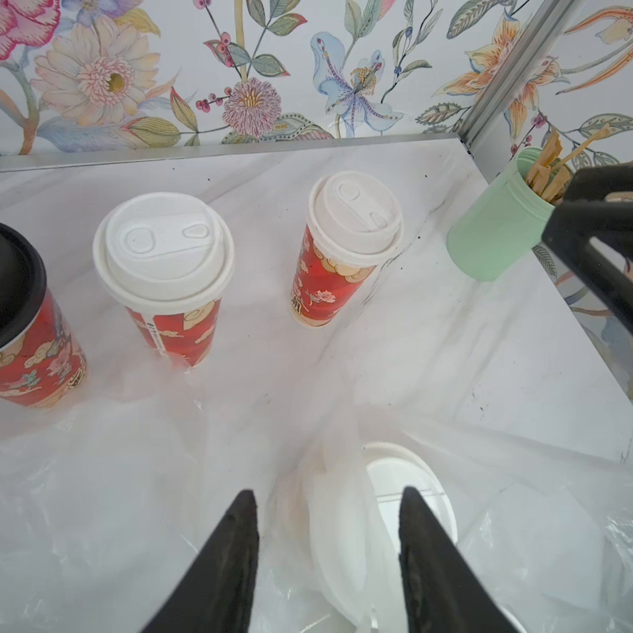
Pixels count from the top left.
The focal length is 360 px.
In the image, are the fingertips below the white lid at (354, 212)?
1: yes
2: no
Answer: 1
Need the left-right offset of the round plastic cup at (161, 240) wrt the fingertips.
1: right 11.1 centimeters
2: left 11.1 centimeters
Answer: 2
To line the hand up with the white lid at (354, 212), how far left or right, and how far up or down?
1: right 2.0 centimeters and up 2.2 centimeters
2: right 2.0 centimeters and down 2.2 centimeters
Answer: 1
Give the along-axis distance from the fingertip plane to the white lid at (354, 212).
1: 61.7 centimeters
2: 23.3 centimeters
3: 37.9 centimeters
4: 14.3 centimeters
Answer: 2
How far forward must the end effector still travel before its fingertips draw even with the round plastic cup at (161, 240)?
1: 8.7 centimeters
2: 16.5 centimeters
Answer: 2
